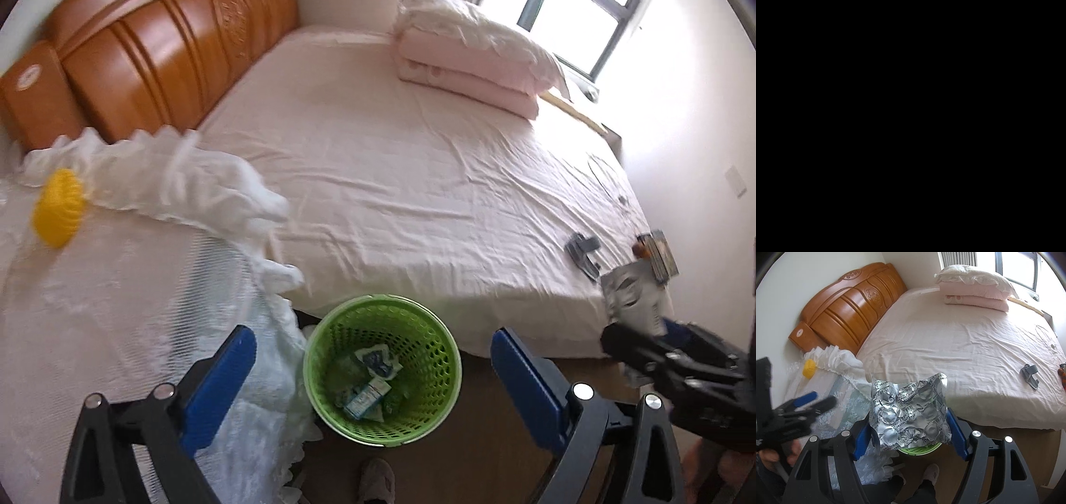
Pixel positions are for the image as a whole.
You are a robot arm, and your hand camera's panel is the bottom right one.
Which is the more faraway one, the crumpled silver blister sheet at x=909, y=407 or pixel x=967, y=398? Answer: pixel x=967, y=398
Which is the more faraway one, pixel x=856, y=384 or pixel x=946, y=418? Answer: pixel x=856, y=384
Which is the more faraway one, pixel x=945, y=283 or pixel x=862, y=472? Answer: pixel x=945, y=283
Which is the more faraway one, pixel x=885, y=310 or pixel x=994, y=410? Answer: pixel x=885, y=310
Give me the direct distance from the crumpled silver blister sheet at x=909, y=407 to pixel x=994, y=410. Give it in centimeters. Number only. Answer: 55.5
